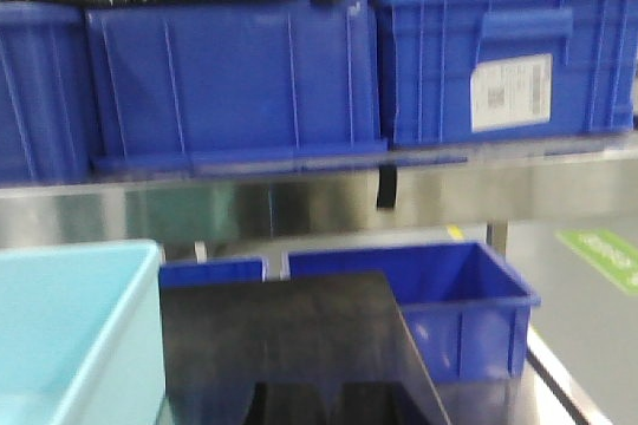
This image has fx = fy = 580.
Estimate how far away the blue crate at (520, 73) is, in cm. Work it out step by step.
Actual span ≈ 28.7 cm
Endpoints: (382, 73), (633, 73)
Apparent span = 633 − 382 = 251 px
Depth = focal length × actual span ÷ apparent span = 580 × 28.7 ÷ 251 = 66.3 cm
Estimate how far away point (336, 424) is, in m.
0.099
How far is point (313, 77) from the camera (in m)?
0.677
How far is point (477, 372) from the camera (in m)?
1.010
